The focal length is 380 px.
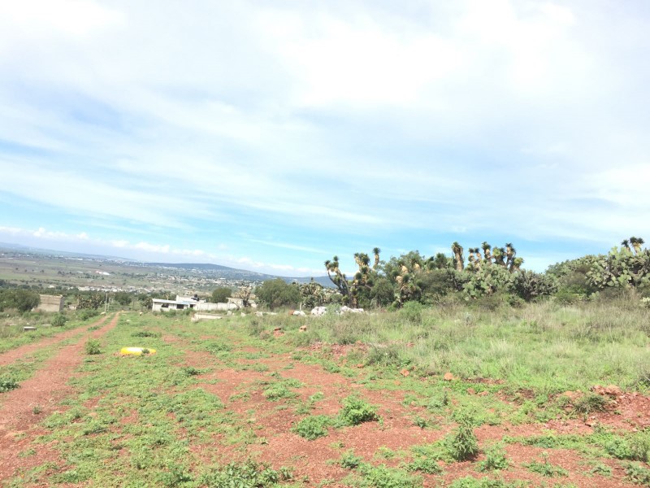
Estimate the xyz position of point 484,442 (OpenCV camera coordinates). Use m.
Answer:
(2.44, 3.02, 5.81)

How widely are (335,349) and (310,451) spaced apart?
870 cm

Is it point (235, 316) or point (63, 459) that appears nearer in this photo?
point (63, 459)

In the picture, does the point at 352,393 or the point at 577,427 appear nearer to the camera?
the point at 577,427

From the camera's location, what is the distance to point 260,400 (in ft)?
28.1

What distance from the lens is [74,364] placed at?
12.8 m

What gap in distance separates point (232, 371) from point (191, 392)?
276 cm

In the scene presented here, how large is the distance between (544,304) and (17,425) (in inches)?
837

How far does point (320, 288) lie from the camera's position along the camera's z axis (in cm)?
6097

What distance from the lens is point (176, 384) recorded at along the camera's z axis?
9977mm

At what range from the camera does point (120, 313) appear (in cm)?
4784

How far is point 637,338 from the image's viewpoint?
11.3 m

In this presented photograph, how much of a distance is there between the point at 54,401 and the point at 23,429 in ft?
6.14

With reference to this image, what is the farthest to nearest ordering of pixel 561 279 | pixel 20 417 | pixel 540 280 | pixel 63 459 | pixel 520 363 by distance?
pixel 561 279, pixel 540 280, pixel 520 363, pixel 20 417, pixel 63 459

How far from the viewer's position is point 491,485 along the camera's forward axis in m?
4.28

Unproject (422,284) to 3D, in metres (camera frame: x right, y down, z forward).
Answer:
(9.15, 3.79, 35.84)

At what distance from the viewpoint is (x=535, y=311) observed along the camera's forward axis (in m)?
17.3

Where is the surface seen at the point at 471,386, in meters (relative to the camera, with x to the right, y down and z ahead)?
(3.40, 3.30, 8.80)

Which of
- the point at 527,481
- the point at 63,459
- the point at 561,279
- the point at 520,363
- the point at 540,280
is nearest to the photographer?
the point at 527,481

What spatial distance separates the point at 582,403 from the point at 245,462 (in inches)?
233

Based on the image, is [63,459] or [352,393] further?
[352,393]

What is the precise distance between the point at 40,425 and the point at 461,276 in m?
32.8

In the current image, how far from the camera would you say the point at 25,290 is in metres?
63.0
